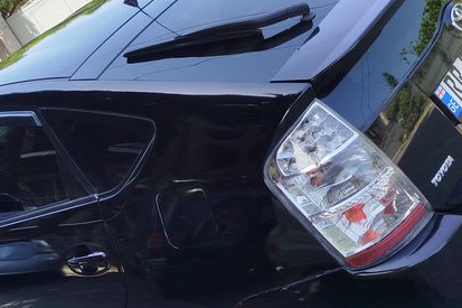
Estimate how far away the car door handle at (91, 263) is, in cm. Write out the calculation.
Edges: (70, 269), (109, 259)
Real span: about 12.3 cm
Apparent span = sqrt((109 - 70)^2 + (269 - 259)^2) = 40 px
Focal length: about 620 px
Distance = focal length * real span / apparent span = 620 * 12.3 / 40 = 190.7 cm
